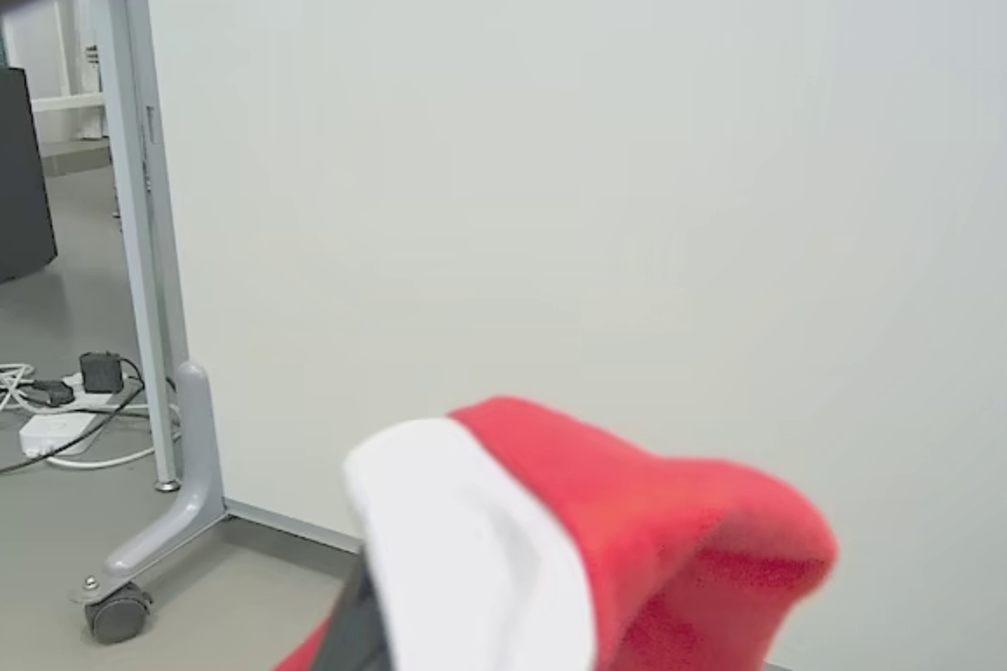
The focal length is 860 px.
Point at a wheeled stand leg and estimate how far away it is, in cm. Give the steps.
Location: (117, 605)
Edges: (111, 643), (212, 415)
Size in pixels = √((212 - 111)² + (643 - 415)²) = 249 px
Actual size ≈ 26.1 cm
Depth = focal length × actual size / size in pixels = 860 × 26.1 / 249 = 90.1 cm
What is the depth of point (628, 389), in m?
0.71
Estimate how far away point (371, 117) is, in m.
0.72
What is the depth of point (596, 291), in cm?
68.8
